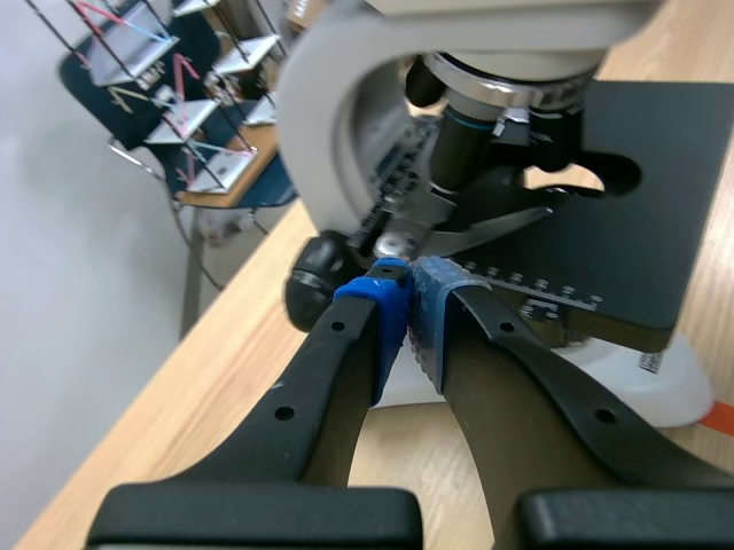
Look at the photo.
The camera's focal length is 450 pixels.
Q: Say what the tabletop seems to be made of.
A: It seems to be made of wood or a wood-effect material.
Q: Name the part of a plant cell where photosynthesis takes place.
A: The chloroplast
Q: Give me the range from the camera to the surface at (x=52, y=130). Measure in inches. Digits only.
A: 43.7
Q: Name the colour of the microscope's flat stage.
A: The stage is black.
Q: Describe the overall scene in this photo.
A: A two-fingered gripper with its tips together reaches towards a microscope standing on a wooden-looking table. The microscope has objective lenses above a flat stage with a marked scale. In the background, a chair stands near a plain wall, with a small rack of light-coloured shelves in front of it.
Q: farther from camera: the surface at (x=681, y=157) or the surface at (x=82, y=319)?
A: surface at (x=82, y=319)
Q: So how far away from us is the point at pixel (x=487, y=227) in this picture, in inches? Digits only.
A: 7.6
